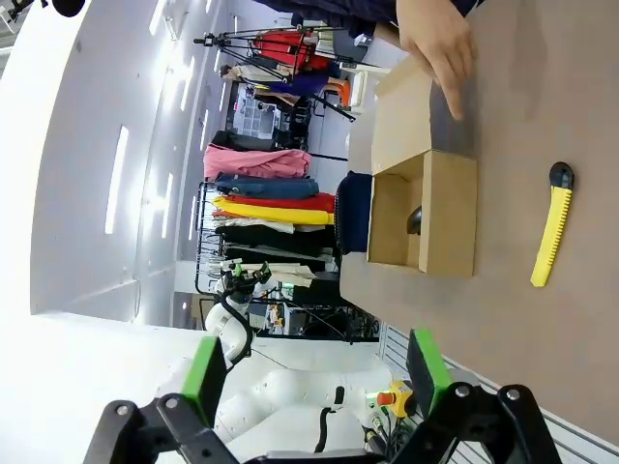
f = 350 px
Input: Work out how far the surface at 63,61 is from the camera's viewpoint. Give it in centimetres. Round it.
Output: Roughly 175 cm from the viewpoint.
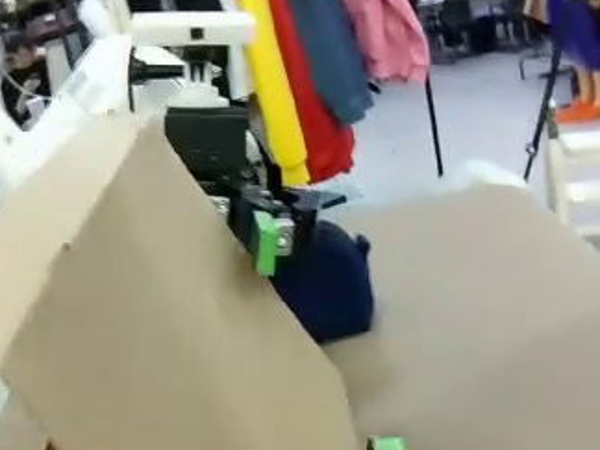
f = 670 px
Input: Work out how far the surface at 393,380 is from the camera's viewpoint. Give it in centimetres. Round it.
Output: Roughly 50 cm from the viewpoint.
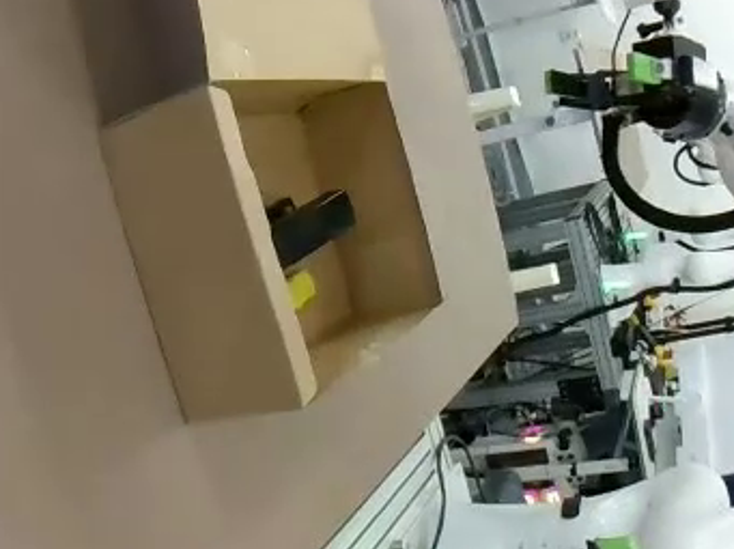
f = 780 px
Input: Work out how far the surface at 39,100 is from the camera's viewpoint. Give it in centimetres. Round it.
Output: Roughly 39 cm from the viewpoint.
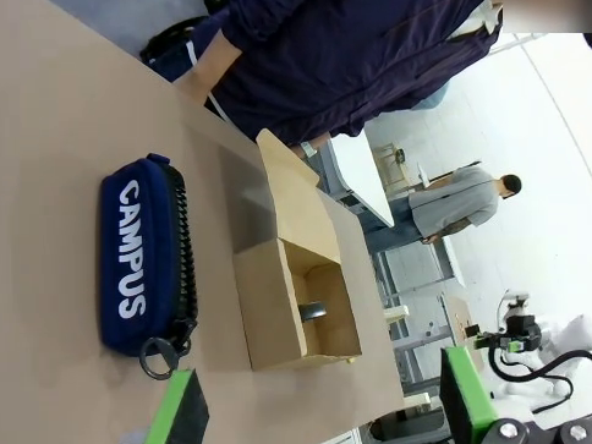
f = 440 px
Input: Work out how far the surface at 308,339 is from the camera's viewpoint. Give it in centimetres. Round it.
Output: Roughly 81 cm from the viewpoint.
